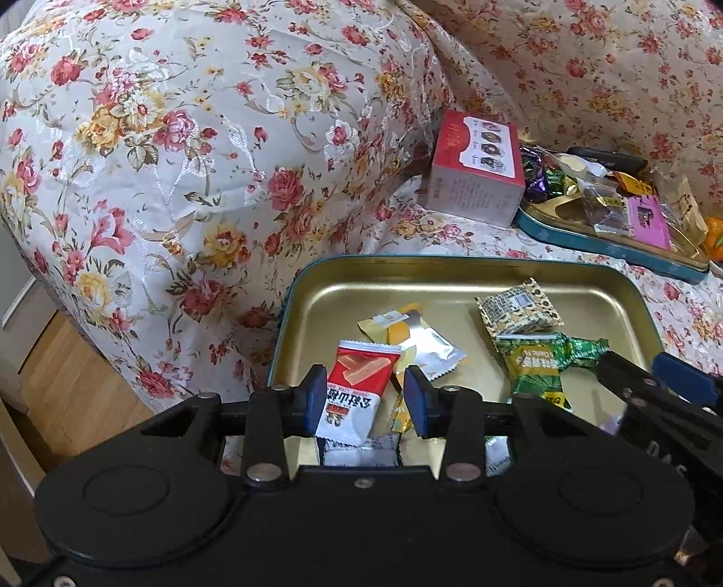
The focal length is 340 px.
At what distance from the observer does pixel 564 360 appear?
0.230 m

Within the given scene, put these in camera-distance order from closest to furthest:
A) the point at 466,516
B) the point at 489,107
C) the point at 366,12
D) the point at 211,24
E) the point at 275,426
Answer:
the point at 466,516 → the point at 275,426 → the point at 211,24 → the point at 366,12 → the point at 489,107

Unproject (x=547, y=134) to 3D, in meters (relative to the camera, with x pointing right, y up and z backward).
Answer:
(0.276, 0.242, -0.416)

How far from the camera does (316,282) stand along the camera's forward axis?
0.933ft

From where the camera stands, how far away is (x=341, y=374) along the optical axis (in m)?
0.226

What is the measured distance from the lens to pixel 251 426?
7.6 cm

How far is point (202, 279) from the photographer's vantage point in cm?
16.5

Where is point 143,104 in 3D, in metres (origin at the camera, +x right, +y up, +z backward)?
(-0.124, 0.106, -0.136)

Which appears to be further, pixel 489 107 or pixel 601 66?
pixel 489 107

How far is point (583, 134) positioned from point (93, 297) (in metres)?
0.589

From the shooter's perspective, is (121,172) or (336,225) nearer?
(121,172)

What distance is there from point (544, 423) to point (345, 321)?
0.205m

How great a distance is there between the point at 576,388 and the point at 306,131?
0.907 feet

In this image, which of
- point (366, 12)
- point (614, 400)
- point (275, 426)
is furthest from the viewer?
point (366, 12)

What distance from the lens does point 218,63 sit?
0.163m

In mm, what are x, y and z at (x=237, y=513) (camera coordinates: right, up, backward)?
(-23, -39, -47)

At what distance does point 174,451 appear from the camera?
5.9 centimetres

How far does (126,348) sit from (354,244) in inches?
9.44

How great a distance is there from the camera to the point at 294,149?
0.193m

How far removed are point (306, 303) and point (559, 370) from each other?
0.215 meters

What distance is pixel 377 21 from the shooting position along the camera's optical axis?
256 millimetres

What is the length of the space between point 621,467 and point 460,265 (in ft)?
0.779

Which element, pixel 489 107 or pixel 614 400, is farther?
pixel 489 107
